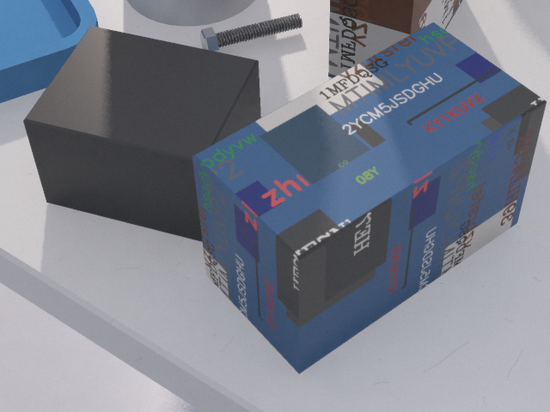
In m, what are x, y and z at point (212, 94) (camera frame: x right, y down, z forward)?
(-0.026, -0.046, 0.423)

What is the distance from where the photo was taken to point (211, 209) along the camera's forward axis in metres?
0.382

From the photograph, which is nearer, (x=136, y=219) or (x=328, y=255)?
(x=328, y=255)

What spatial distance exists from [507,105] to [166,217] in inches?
5.83

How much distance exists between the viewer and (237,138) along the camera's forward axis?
1.233 feet

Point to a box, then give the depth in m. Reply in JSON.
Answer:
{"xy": [364, 190], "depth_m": 0.357}

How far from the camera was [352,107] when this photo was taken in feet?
1.264

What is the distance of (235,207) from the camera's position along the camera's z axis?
1.185 ft

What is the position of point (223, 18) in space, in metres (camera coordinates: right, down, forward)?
(-0.027, -0.098, 0.536)

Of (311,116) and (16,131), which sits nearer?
(311,116)

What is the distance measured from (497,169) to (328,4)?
18.4cm

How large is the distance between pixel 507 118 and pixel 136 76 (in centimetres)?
15.5

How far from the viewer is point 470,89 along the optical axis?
0.390 metres

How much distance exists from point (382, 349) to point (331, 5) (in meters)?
0.166

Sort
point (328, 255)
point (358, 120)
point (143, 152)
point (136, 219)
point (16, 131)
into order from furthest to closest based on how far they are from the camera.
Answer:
point (16, 131), point (136, 219), point (143, 152), point (358, 120), point (328, 255)

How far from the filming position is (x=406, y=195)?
1.182 ft

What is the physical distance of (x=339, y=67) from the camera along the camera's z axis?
496mm

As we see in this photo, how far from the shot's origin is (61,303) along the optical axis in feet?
1.417
